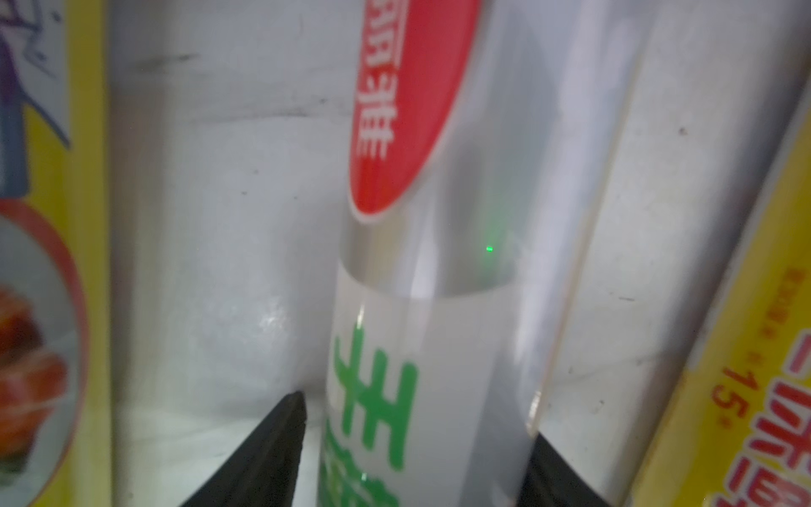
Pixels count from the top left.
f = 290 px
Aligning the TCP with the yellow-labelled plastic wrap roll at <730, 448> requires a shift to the right.
